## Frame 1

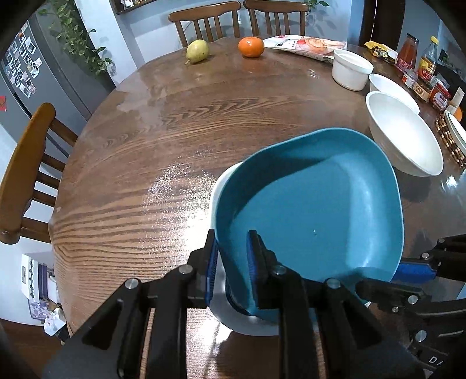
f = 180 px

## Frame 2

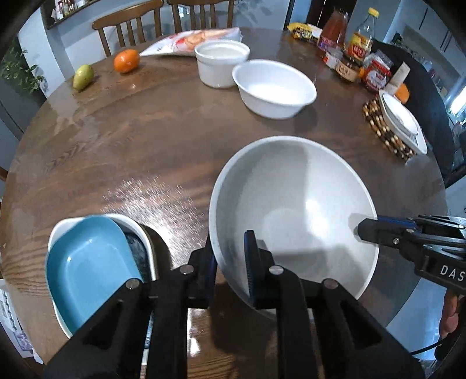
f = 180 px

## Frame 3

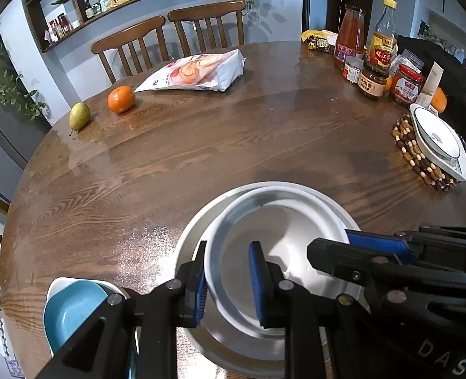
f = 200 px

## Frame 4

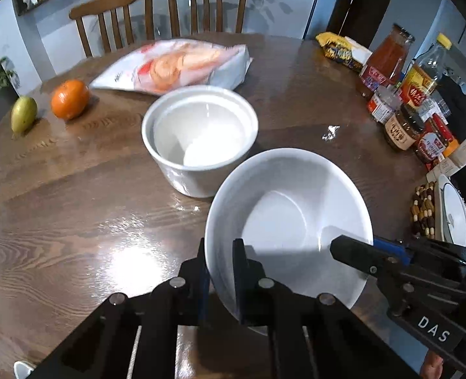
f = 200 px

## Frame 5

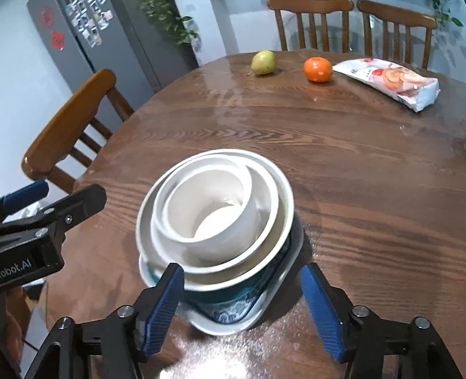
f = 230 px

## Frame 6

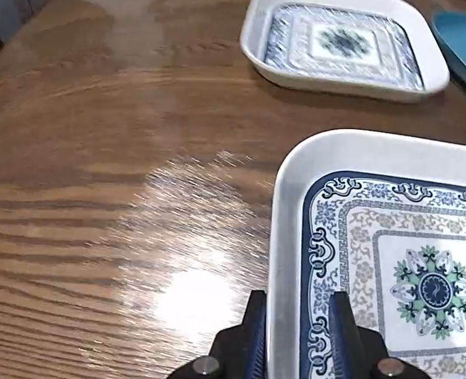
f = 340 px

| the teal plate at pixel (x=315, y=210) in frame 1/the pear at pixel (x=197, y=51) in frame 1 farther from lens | The pear |
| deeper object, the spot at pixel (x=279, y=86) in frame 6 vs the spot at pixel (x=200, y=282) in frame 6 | The spot at pixel (x=279, y=86) in frame 6 |
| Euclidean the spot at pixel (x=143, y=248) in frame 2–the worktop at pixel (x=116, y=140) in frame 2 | 0.160 meters |
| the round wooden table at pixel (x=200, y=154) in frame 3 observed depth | 0.255 meters |
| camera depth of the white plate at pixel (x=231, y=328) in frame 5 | 0.172 meters |
